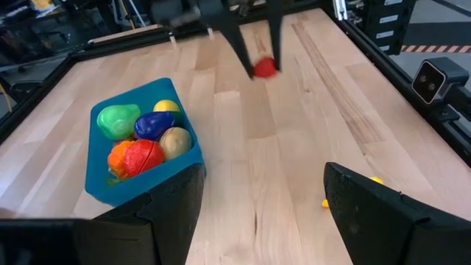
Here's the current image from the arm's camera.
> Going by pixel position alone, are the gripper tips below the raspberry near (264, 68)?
yes
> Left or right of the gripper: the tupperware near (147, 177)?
left
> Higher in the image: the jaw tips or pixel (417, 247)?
the jaw tips
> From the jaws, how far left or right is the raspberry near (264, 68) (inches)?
right by 0.6
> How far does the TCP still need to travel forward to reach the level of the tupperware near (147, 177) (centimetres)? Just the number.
11.7
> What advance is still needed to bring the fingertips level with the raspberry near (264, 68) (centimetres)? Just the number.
15.0
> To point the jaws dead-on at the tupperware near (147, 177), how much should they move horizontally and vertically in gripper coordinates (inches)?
left by 4.1, down by 2.7
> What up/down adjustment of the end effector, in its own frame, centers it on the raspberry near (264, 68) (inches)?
up by 1.5
